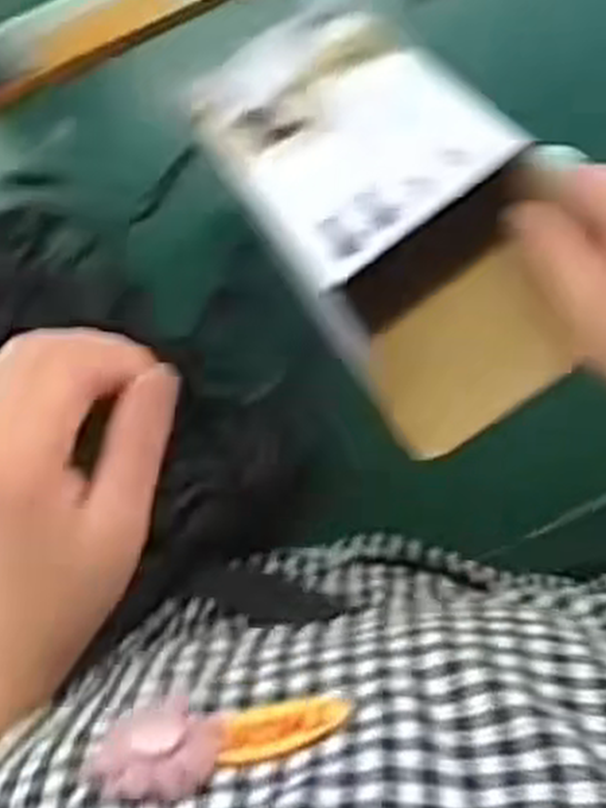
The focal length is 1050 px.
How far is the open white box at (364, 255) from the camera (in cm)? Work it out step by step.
Edge pixels: (280, 20), (533, 399)
True size ≈ 21.7 cm
Size in the image = √((533 - 280)² + (399 - 20)²) = 456 px
Depth = focal length × true size / size in the image = 1050 × 21.7 / 456 = 50.0 cm
